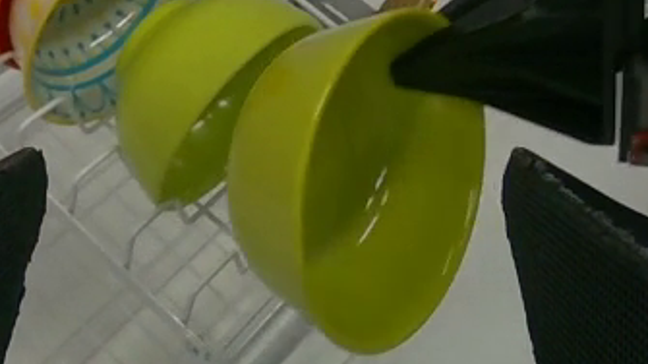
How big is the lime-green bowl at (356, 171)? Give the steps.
True span ≈ 10.0 cm
Opposite edges: (325, 334), (385, 14)
Apparent span = √((385 - 325)² + (334 - 14)²) = 326 px
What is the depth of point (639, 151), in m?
0.229
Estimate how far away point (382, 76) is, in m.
0.276
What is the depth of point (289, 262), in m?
0.214
